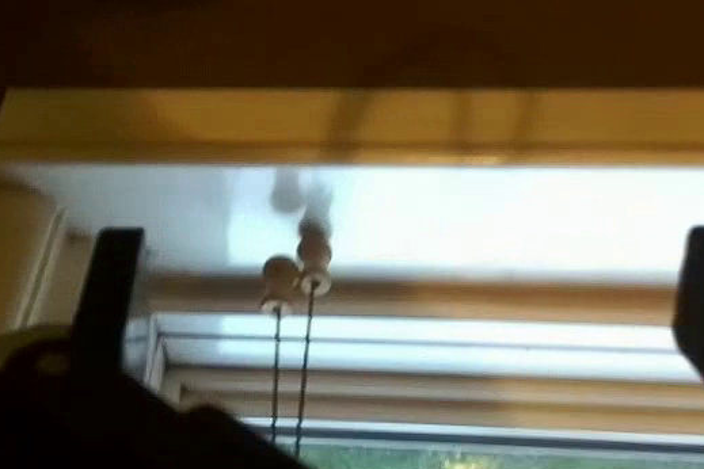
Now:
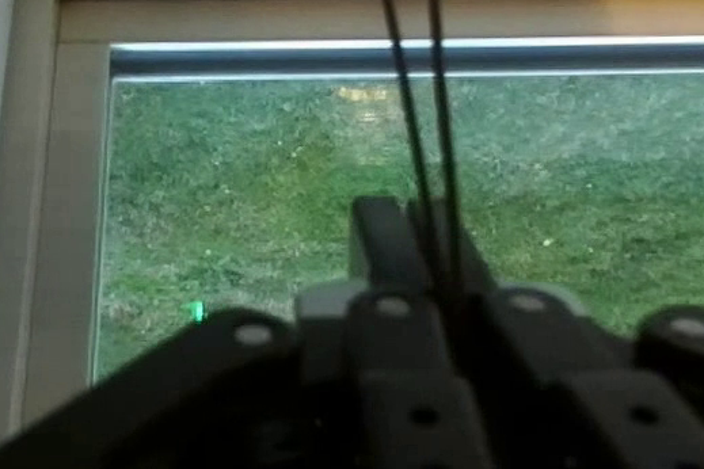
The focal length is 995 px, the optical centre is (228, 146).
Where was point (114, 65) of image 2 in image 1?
hidden
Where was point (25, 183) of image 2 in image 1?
out of view
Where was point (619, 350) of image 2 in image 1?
on the gripper
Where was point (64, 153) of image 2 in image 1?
out of view
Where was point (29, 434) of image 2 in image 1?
on the gripper
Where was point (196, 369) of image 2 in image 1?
on the gripper
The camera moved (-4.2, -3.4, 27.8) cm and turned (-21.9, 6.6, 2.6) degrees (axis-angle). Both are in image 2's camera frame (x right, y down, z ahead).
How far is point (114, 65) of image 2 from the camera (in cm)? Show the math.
In image 1: hidden, so can't triangulate
Estimated depth ~ 27.3 cm
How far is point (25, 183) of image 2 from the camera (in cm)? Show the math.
In image 1: out of view, so can't triangulate
Estimated depth ~ 24.4 cm
